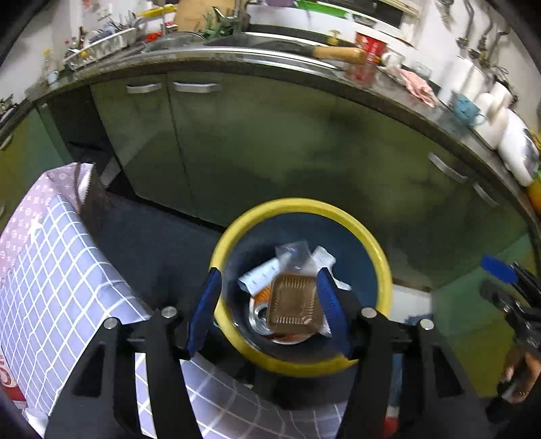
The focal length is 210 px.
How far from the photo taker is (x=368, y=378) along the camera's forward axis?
1.63 inches

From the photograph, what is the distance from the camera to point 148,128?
0.53 metres

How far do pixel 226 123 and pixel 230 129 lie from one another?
0.02 m

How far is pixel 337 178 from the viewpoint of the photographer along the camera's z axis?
0.50 meters

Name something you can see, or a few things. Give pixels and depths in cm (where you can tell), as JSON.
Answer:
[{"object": "green cabinet doors", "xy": [237, 142], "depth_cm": 50.6}, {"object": "brown plastic tray", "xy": [292, 301]}, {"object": "gridded cloth", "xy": [61, 270]}, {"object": "trash bin", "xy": [301, 206], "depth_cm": 29.3}]

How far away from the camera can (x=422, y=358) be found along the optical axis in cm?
4.4

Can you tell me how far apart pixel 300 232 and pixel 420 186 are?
0.36 meters

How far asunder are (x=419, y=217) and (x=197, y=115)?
684 millimetres

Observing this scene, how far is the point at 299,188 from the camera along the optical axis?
0.58 metres

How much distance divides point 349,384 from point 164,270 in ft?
3.19

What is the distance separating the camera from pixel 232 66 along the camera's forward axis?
0.33 metres

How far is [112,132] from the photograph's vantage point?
0.58 metres

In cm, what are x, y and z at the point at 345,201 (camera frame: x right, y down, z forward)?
(21.8, -5.7, 56.2)

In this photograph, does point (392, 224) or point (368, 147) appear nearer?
point (368, 147)

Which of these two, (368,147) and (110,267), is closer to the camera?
(110,267)

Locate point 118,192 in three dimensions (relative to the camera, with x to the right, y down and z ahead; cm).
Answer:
(-92.5, -18.1, 103.3)

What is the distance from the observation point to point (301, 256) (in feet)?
1.15

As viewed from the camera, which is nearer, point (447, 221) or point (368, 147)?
point (368, 147)
